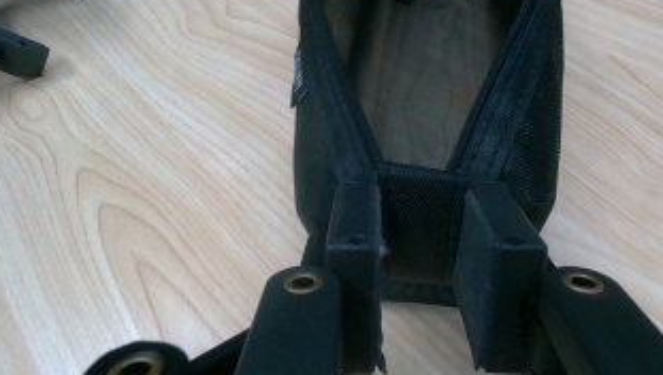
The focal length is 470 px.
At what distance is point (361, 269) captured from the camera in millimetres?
76

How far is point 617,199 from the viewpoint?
0.171m

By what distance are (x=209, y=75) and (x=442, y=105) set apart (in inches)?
4.99

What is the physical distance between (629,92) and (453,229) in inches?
6.45

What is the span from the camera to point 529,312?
7.3 centimetres

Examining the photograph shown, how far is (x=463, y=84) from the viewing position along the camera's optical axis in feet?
0.719

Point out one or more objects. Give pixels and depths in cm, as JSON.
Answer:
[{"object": "unzipped pouch", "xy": [431, 64], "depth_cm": 22.9}]

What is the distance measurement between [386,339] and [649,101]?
0.160 m

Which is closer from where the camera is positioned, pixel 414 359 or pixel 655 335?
pixel 655 335

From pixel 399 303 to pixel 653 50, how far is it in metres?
0.182

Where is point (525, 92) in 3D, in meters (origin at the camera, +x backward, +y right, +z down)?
(-0.110, 0.048, -0.023)

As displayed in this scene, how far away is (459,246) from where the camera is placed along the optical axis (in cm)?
9.5

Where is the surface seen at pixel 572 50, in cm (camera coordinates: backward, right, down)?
(-22.5, 12.2, -7.0)

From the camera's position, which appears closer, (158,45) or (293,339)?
(293,339)

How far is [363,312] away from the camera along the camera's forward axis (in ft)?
0.253

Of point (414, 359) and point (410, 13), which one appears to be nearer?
point (414, 359)

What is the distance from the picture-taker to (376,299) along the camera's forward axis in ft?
0.253

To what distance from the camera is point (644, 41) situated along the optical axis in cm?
22.1
